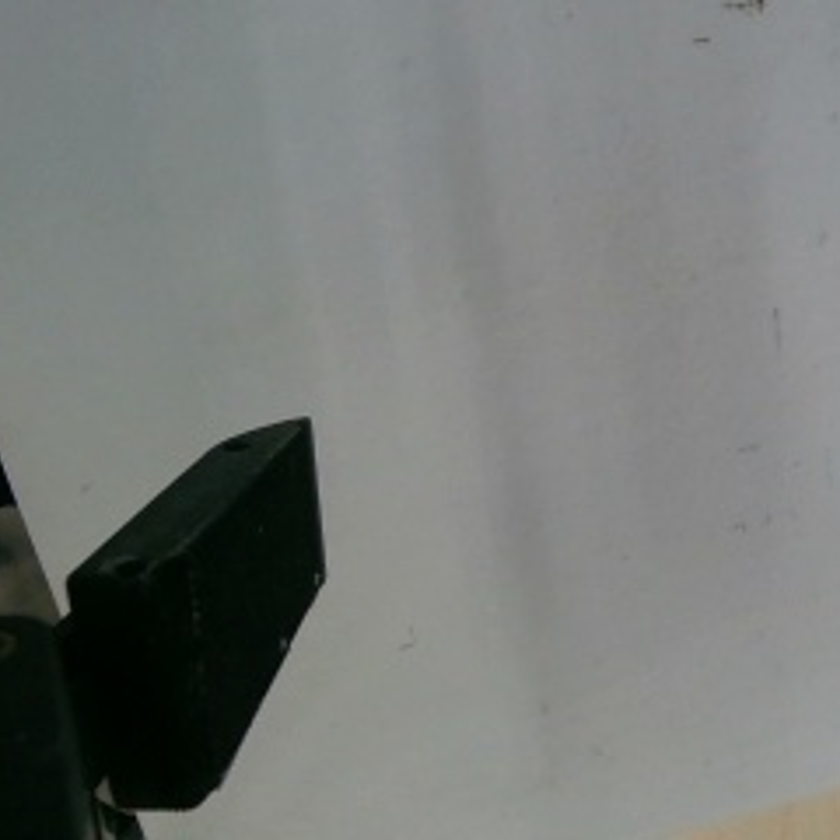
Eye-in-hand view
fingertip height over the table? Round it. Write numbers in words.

Thirteen centimetres

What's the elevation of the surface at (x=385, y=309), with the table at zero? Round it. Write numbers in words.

Zero centimetres

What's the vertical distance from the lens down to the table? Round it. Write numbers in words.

Twenty-three centimetres

